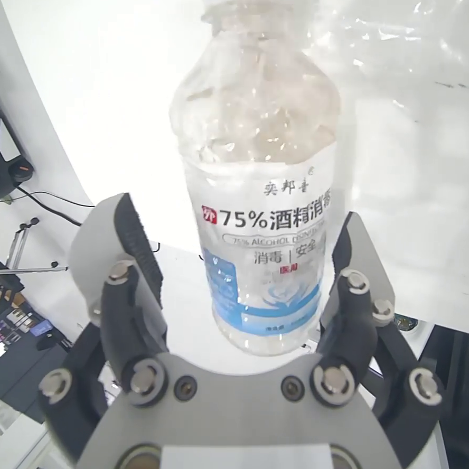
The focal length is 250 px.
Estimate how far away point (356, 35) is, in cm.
9.6
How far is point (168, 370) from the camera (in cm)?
6.2
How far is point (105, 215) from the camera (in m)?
0.102
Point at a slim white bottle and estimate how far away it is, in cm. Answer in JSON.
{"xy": [253, 115], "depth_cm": 7.3}
